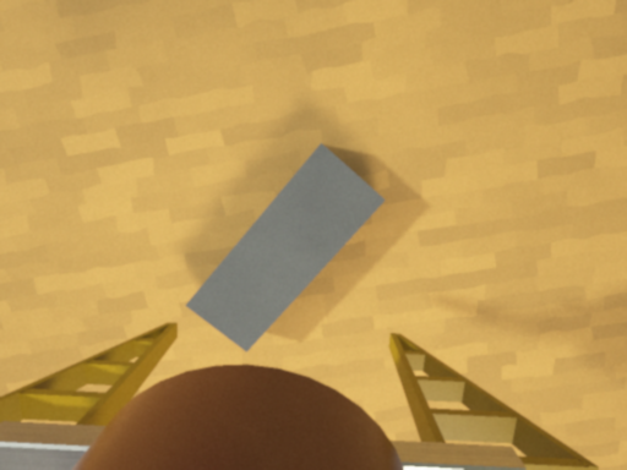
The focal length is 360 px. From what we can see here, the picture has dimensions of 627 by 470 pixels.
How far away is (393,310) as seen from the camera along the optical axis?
0.780 ft

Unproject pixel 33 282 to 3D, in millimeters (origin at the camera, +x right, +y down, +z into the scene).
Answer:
(-186, 31, 238)

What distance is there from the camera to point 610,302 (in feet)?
0.767

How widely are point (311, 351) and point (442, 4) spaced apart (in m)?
0.224

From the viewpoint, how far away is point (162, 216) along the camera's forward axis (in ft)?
0.743

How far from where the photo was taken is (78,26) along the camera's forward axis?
0.666 feet

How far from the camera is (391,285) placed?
9.21 inches

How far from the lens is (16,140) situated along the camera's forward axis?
0.714 feet

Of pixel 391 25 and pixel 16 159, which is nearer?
pixel 391 25

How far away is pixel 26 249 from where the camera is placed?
233 millimetres

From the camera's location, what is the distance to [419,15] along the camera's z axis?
0.198 metres

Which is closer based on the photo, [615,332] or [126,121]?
[126,121]

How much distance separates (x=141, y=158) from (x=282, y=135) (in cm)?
8.7

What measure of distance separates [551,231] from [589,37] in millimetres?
111

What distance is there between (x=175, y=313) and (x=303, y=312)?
8.6 centimetres

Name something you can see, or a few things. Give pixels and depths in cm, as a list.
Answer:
- block [285, 249]: 20.0 cm

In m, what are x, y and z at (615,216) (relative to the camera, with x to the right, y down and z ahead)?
(0.186, -0.012, 0.221)
